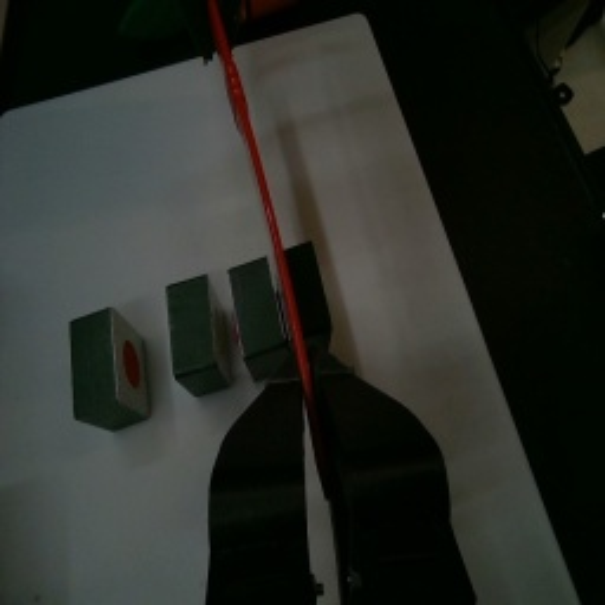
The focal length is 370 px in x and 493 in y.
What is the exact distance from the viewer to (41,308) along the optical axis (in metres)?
0.210

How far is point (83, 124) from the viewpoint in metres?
0.248

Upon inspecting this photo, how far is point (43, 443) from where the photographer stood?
188 mm

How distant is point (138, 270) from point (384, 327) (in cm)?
14.5

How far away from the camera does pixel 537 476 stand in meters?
0.183

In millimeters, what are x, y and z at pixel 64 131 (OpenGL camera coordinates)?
(-164, 89, -247)

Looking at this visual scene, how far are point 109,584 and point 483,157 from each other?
28.2 cm

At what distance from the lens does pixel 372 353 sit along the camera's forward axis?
0.654 ft

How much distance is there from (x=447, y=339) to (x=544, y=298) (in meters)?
0.064

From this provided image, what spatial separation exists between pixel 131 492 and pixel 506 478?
0.187 metres

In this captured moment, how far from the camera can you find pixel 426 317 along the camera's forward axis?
20.6 centimetres

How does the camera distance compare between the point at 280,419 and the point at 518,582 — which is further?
the point at 518,582

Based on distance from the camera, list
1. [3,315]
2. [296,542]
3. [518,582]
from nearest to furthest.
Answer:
[296,542], [518,582], [3,315]

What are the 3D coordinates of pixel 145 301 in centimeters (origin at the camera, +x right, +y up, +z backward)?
(-9.0, 0.1, -20.7)

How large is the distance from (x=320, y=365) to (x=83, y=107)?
239 millimetres

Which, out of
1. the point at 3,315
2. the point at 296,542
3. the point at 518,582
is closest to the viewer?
the point at 296,542

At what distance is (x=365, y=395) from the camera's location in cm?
9.7

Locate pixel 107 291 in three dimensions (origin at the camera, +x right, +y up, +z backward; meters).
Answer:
(-0.114, 0.005, -0.210)

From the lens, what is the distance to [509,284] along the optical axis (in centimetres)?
21.6

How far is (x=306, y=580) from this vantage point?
0.067 meters

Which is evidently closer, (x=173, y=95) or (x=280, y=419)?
(x=280, y=419)

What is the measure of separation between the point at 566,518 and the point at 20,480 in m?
0.272

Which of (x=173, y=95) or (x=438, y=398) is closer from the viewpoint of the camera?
(x=438, y=398)
